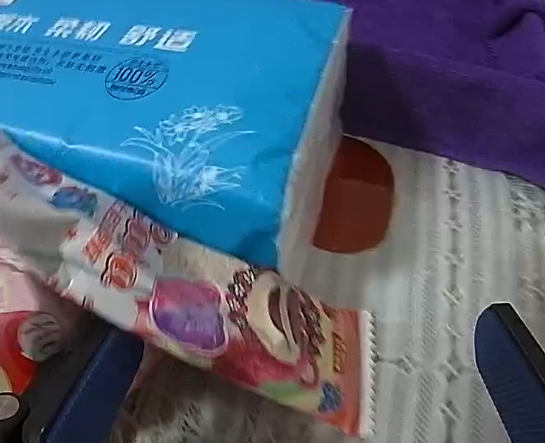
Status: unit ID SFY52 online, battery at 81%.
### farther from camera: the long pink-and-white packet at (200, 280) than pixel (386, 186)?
No

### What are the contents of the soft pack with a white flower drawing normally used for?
Wiping hands or faces

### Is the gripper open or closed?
The gripper is open.

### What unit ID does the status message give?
SFY52

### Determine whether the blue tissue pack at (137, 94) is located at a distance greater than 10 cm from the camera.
Yes

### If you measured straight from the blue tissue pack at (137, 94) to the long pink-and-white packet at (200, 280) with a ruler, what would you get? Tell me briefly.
Best guess: 4.9 cm.

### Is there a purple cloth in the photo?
Yes, there is.

